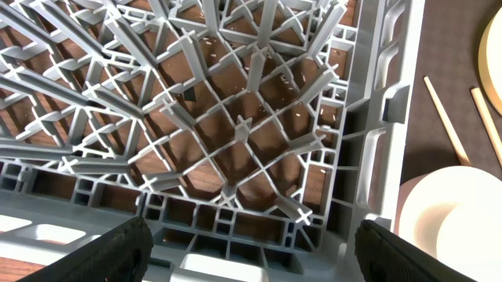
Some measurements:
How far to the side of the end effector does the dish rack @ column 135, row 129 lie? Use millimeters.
About 115 mm left, I think.

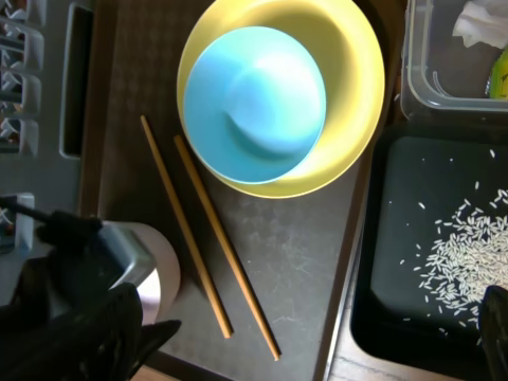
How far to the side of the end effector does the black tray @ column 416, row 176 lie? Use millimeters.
About 90 mm right, I think.

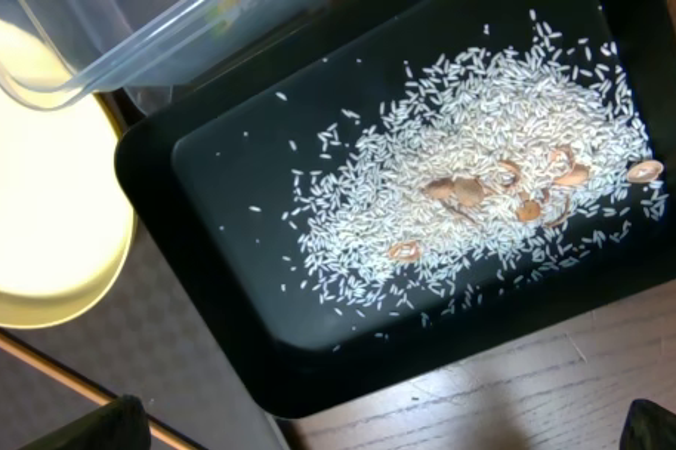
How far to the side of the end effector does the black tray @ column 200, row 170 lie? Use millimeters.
About 107 mm left, I think.

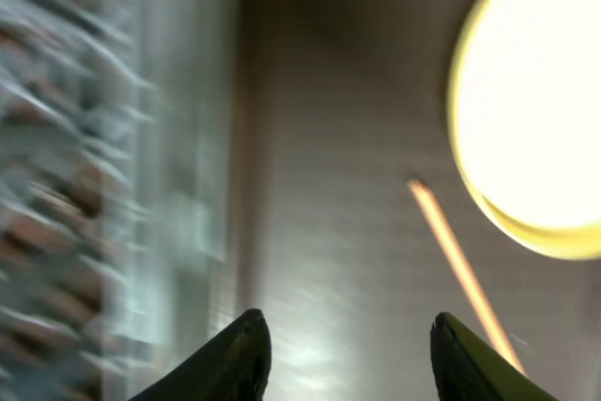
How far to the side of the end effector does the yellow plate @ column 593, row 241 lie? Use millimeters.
About 163 mm right, I think.

